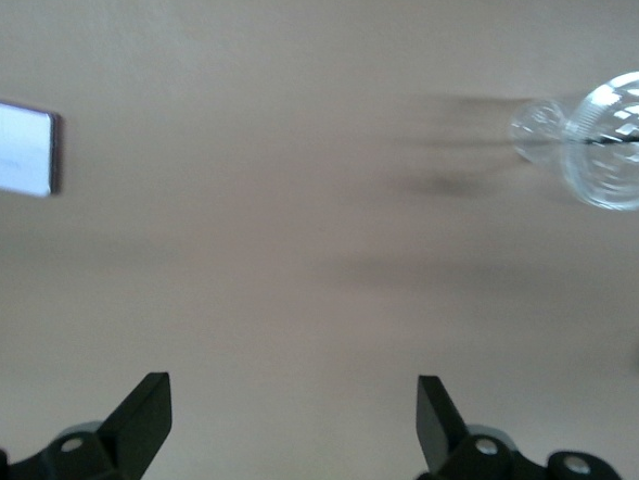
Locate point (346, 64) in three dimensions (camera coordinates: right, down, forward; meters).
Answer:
(0.027, -0.175, 0.415)

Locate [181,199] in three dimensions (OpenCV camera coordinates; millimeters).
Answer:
(-150, -45, 460)

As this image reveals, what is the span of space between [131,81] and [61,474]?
408mm

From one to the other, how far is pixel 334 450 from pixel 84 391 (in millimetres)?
336

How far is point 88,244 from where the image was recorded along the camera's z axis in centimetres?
47.7

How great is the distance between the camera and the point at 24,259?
0.48 meters

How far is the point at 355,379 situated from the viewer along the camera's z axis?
535 millimetres

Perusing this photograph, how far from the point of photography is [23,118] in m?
0.42

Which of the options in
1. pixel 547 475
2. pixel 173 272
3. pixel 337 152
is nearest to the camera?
pixel 547 475

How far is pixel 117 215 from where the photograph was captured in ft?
1.53

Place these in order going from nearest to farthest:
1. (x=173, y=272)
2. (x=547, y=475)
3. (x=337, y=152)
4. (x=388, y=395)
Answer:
(x=547, y=475), (x=337, y=152), (x=173, y=272), (x=388, y=395)

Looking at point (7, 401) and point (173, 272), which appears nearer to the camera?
point (173, 272)

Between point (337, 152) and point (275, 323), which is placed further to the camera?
point (275, 323)

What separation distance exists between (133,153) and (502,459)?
17.45 inches

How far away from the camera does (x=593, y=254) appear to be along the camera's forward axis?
18.91 inches

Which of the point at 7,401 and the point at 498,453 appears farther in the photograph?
the point at 7,401

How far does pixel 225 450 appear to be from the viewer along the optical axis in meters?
0.57

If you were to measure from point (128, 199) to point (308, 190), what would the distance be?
0.647 feet

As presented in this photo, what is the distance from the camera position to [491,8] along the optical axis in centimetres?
39.7

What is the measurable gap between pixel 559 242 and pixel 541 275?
1.68 inches

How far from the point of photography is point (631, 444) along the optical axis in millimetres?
569

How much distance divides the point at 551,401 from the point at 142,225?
1.827ft

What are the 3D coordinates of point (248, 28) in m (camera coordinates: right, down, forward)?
(-0.069, -0.206, 0.404)
